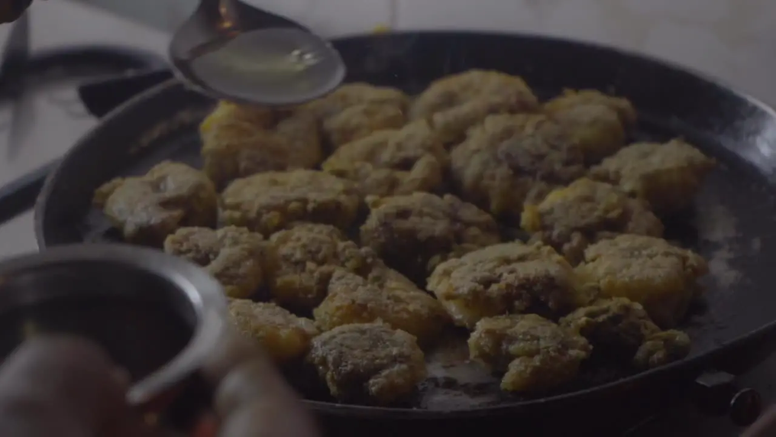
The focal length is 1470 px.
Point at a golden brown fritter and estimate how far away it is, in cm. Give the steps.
Pixel: (505, 284)
Edge pixels: (427, 287), (575, 281)
Apparent size = sqrt((575 - 427)**2 + (287 - 281)**2) = 148 px
Real size ~ 5.6 cm
Depth = focal length * real size / apparent size = 1470 * 5.6 / 148 = 55.6 cm
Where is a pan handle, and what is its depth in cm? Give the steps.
Pixel: (119, 89)
Edge pixels: (82, 102), (171, 71)
Apparent size = sqrt((171 - 82)**2 + (102 - 71)**2) = 94 px
Real size ~ 4.6 cm
Depth = focal length * real size / apparent size = 1470 * 4.6 / 94 = 71.9 cm
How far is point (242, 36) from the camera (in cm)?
67.0
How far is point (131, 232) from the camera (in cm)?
59.9
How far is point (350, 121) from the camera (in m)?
0.666
